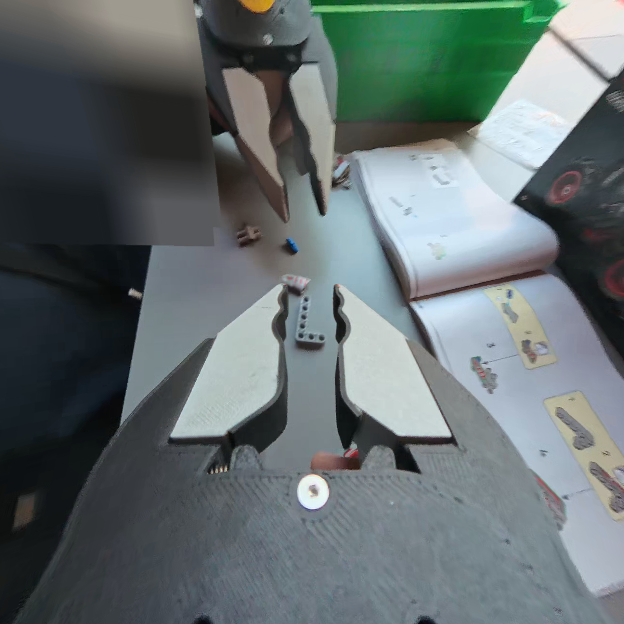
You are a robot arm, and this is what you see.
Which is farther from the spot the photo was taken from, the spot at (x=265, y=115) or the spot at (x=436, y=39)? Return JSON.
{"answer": "spot at (x=436, y=39)"}

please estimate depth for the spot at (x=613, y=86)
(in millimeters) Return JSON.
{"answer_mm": 176}

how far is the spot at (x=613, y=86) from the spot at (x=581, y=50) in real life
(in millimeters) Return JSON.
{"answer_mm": 386}

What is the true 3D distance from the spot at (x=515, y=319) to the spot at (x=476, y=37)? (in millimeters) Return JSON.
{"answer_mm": 272}

